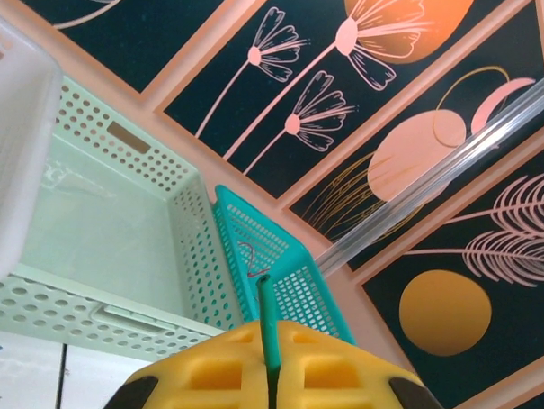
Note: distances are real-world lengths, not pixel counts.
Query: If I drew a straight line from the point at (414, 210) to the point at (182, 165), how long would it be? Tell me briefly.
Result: Close to 0.584 m.
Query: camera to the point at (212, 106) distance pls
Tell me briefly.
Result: Maybe 0.590 m.
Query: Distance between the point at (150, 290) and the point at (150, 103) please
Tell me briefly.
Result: Close to 0.293 m.
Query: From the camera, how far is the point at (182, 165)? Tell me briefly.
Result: Roughly 0.584 m from the viewpoint.
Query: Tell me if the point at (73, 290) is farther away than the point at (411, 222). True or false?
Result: false
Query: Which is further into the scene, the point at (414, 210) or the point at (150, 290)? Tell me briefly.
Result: My answer is the point at (414, 210).
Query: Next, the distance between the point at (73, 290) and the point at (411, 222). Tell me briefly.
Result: Looks like 0.791 m.
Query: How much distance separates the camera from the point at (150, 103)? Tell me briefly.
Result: That's 0.553 m.
